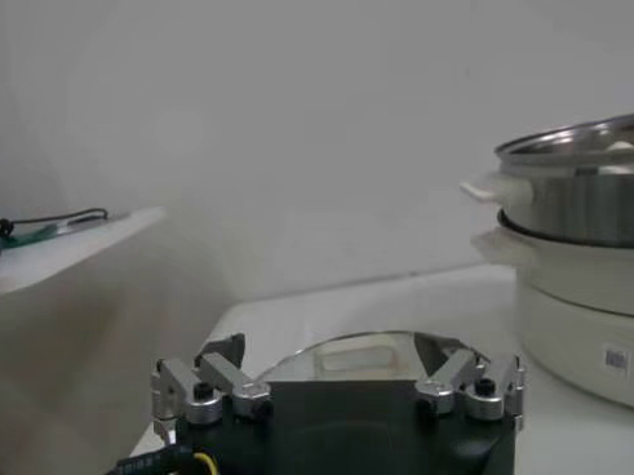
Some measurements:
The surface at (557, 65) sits 66.1 centimetres from the camera.
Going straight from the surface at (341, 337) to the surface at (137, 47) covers 57.0 centimetres.
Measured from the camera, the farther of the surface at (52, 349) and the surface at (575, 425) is the surface at (52, 349).
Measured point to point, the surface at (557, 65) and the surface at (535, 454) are 58.2 centimetres apart.
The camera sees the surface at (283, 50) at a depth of 68.1 centimetres.
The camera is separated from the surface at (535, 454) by 33.3 centimetres.
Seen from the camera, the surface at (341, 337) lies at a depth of 57.8 centimetres.
